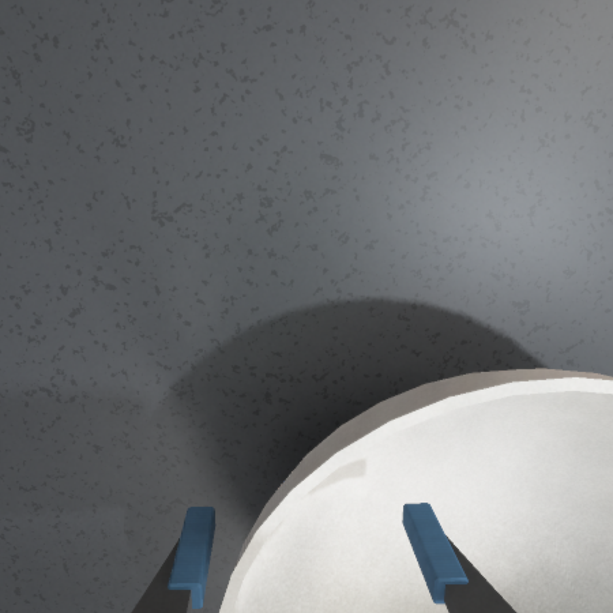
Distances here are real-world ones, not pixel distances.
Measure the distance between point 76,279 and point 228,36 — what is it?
0.078 metres

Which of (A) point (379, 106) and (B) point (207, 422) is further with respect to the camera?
(B) point (207, 422)

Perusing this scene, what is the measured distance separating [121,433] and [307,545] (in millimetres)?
71

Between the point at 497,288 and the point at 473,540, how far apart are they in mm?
90

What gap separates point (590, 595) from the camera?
171 millimetres

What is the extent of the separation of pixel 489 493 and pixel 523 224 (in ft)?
0.296

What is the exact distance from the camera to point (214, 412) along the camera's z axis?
156 mm

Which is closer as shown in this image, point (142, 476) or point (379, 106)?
point (379, 106)

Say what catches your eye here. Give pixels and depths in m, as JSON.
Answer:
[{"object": "bowl", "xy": [500, 500], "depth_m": 0.171}]

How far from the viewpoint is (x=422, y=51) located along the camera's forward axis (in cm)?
13.4

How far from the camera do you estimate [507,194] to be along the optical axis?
14.6cm

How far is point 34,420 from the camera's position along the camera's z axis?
151 millimetres

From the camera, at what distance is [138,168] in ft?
0.440

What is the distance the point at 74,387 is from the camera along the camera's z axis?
0.150m

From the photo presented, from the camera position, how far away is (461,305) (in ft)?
0.507

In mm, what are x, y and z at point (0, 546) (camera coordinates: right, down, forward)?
(-106, 83, 163)

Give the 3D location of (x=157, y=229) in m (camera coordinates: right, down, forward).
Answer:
(-0.042, -0.022, 0.139)
